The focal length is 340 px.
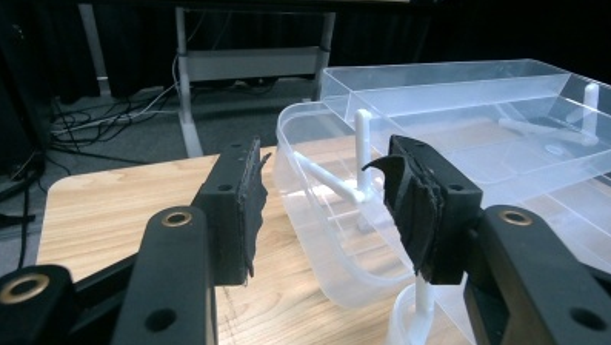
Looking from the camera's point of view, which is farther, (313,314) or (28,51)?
(28,51)

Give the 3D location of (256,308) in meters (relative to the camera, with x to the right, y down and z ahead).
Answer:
(-0.045, 0.125, 0.307)

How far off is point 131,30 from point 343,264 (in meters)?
1.946

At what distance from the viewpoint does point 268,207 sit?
41.7cm

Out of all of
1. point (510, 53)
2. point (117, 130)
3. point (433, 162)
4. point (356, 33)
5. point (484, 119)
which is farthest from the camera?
point (356, 33)

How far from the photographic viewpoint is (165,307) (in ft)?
0.173

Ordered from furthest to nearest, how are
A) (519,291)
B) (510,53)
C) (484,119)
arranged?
(510,53) → (484,119) → (519,291)

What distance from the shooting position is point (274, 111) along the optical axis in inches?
79.60

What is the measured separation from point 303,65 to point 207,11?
1.939 ft

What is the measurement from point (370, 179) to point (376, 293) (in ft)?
0.341

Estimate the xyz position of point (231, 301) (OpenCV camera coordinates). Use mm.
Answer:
(-69, 120, 310)

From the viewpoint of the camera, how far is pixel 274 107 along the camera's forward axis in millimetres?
2071

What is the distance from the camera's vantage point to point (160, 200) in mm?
399

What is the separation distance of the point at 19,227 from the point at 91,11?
3.699 ft

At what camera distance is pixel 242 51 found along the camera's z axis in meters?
1.673

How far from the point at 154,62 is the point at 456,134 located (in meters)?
1.987

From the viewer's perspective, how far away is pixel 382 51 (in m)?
2.458

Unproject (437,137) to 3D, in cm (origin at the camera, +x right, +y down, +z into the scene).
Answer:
(11.6, -3.0, 29.5)

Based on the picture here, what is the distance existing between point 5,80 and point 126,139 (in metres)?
0.546

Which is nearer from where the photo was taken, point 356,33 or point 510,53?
point 510,53

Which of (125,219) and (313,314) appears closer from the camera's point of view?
(313,314)

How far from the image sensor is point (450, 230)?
0.258 feet

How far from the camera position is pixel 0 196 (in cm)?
117.3
